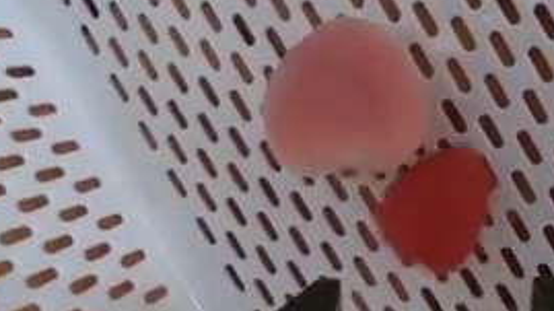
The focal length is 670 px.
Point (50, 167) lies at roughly 6.9 in from the camera.
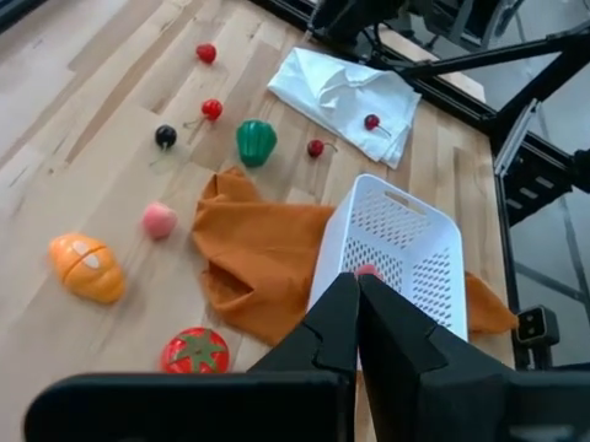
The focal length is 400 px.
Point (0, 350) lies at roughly 12.6 in from the camera.
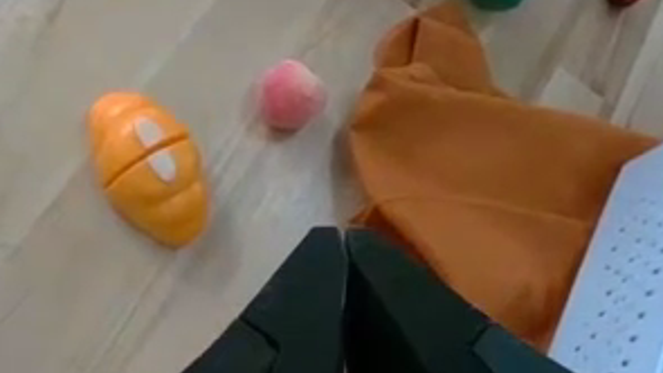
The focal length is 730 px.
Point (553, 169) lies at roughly 15.5 in from the camera.
